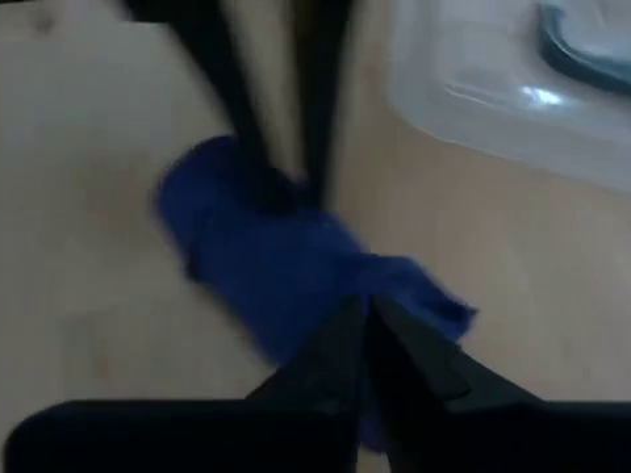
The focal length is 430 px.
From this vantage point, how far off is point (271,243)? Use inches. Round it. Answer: Maybe 5in.
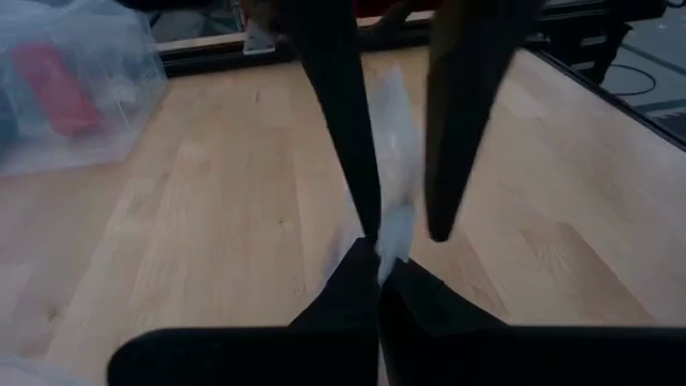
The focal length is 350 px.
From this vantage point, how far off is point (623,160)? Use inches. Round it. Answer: Maybe 13in.
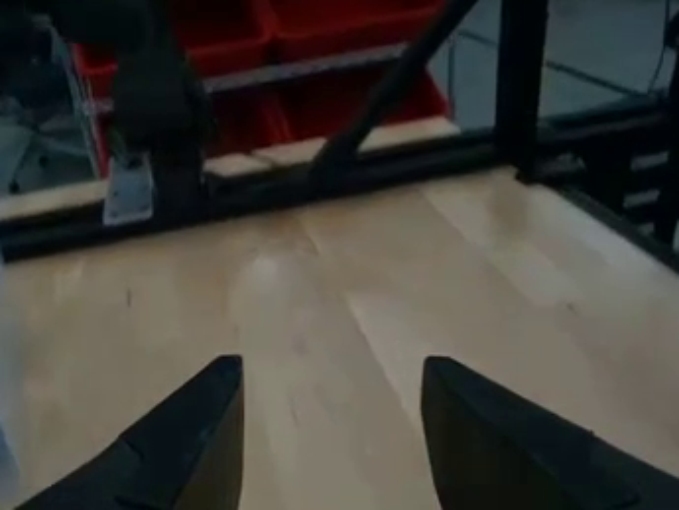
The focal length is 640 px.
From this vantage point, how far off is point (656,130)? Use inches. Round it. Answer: Maybe 29in.
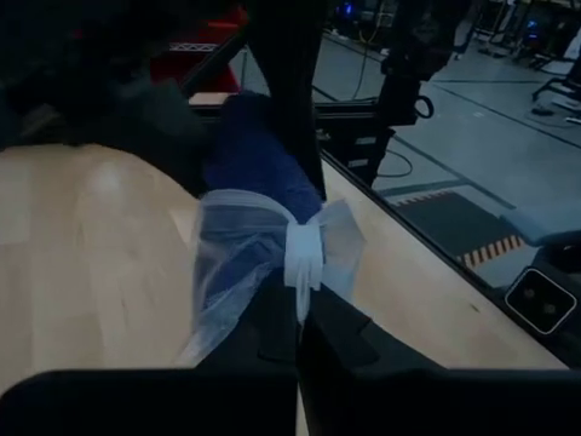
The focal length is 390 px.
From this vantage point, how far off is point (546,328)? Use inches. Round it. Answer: Maybe 13in.
